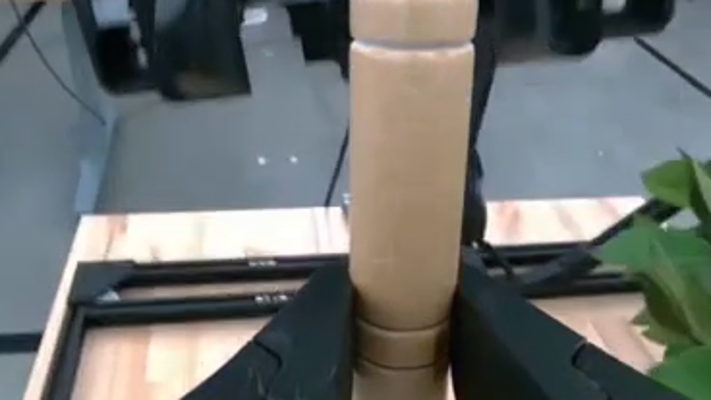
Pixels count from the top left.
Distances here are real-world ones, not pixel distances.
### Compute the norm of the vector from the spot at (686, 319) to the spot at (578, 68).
roughly 3633 mm

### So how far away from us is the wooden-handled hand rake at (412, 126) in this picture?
About 83 mm.

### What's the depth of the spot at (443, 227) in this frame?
Maybe 89 mm.

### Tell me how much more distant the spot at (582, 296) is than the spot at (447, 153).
631 mm farther.

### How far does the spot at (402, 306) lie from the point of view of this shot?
Approximately 92 mm.

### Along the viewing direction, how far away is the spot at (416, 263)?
The depth is 90 mm.

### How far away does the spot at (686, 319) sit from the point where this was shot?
About 163 mm.

